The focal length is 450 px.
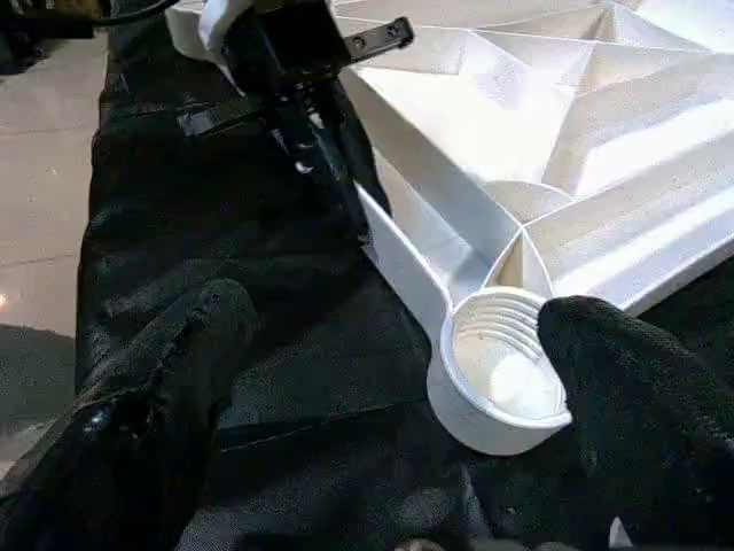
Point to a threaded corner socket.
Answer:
(496, 371)

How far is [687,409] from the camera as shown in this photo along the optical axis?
0.06 m

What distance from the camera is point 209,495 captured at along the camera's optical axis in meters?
0.16

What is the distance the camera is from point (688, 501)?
58 mm

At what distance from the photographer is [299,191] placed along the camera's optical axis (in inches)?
10.87

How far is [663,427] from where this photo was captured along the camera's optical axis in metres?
0.06

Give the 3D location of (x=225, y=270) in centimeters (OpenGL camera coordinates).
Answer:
(-7.4, 0.5, -23.2)

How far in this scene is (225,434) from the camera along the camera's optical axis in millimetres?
176

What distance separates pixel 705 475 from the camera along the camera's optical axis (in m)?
0.06

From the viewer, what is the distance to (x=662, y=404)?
0.06 metres
